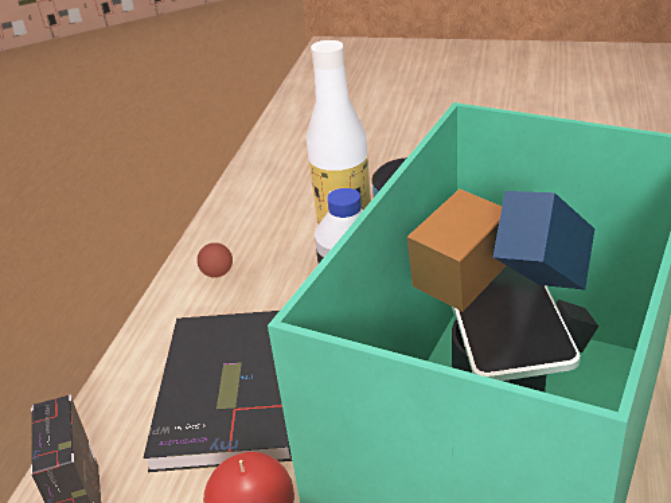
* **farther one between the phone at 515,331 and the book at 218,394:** book
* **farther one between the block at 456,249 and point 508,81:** point 508,81
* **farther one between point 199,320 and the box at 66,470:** point 199,320
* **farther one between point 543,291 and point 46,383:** point 46,383
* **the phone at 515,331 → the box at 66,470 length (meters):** 0.32
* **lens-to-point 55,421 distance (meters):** 0.61
